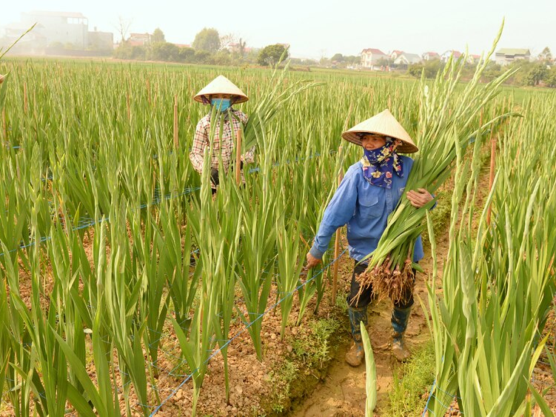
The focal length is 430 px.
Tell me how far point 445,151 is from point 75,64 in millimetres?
15168

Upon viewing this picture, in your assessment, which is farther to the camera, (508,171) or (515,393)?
(508,171)

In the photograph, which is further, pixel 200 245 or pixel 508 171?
pixel 508 171

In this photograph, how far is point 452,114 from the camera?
75.0 inches

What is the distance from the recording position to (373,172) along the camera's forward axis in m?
1.88

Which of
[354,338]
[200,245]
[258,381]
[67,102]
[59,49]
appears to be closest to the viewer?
[200,245]

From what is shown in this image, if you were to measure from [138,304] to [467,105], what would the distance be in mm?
1576

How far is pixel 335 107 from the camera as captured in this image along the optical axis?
5432mm

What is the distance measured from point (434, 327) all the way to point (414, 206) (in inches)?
23.6

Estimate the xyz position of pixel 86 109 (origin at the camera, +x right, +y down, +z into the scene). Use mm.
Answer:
(-2148, -1106, 4663)

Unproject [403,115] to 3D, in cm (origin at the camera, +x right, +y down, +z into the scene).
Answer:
(166, -125, 582)

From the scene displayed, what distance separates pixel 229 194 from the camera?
1.90m

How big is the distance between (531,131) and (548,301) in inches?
86.8

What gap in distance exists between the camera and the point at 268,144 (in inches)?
84.3

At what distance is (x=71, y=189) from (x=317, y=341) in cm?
168

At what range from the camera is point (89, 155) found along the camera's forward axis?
2351 millimetres

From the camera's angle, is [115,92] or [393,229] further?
[115,92]

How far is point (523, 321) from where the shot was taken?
4.61ft

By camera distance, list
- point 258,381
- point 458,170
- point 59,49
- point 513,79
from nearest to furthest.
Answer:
point 458,170, point 258,381, point 513,79, point 59,49

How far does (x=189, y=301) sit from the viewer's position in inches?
70.1

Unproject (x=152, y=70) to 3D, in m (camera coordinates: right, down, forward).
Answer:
(-2.86, -3.14, 9.56)

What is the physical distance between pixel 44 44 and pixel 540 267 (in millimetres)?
77930

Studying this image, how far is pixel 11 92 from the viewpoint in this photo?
4298mm
